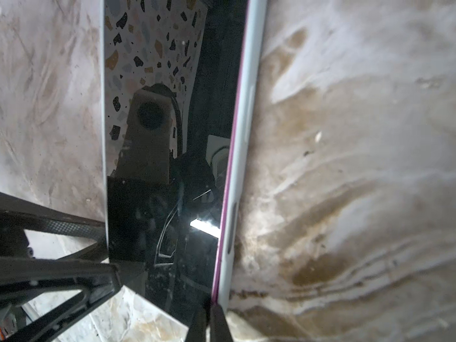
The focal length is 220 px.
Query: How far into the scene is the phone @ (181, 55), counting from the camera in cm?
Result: 8.7
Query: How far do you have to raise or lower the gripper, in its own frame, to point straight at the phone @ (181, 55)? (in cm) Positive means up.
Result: 9.4
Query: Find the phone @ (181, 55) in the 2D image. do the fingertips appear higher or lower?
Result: lower
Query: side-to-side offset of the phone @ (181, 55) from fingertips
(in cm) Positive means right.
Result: -1.0
